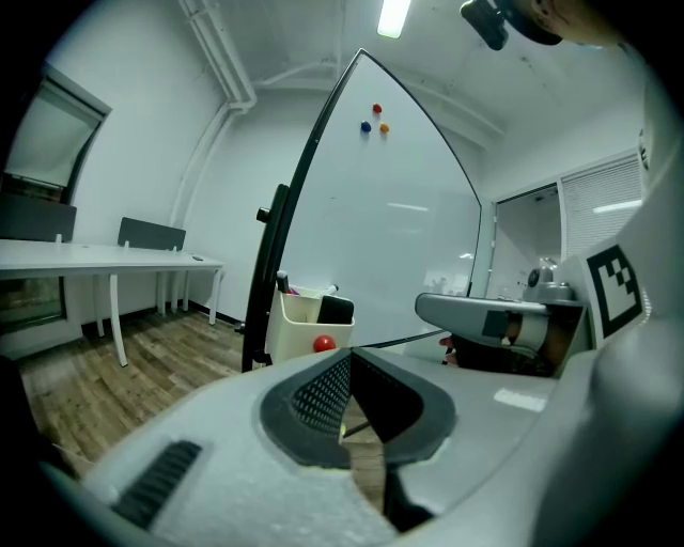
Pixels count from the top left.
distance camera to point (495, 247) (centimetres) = 165.7
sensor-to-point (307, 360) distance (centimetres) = 8.8
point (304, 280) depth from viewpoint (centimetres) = 30.1
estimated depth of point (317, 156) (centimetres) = 27.3
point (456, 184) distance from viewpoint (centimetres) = 63.5
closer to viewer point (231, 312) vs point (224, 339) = point (224, 339)
